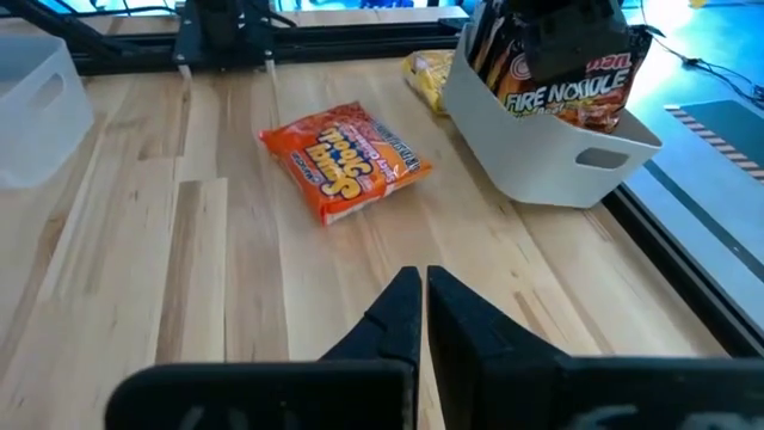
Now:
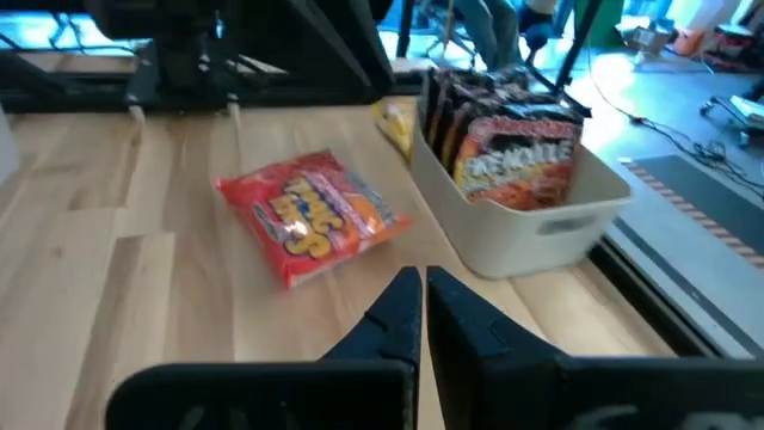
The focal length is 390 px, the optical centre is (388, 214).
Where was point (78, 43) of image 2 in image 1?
[124, 5]
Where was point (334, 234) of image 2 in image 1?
[363, 178]
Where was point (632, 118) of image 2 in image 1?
[685, 60]
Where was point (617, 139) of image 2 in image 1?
[665, 84]
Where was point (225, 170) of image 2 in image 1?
[265, 122]
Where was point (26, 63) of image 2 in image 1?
[86, 27]
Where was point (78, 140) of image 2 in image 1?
[137, 98]
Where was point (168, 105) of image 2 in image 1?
[212, 63]
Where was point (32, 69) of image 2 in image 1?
[92, 33]
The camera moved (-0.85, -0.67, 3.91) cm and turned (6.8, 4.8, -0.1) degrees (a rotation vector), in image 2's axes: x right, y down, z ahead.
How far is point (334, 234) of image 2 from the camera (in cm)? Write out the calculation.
Match in image 1: (363, 178)
Lens distortion: small
With the camera's turn undone = (363, 178) rotated by (-6.8, -4.8, 0.1) degrees = (330, 224)
Disparity in y = 224 - 234 = -10 px
Pixels from centre = 224 - 214 = 10 px
Depth = (focal length × move down - pixels from centre × move ahead) / disparity = (390 × (-0.67) - 10 × 3.91) / (-10) = (-261.3 - 39.1) / (-10) = -300.4 / (-10) = 30.0 cm
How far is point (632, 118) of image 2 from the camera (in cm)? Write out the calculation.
Match in image 1: (685, 60)
Lens distortion: small
With the camera's turn undone = (685, 60) rotated by (-6.8, -4.8, 0.1) degrees = (627, 119)
Disparity in x = 627 - 632 = -5 px, too small to triangulate
Estimated depth ≈ 287.1 cm
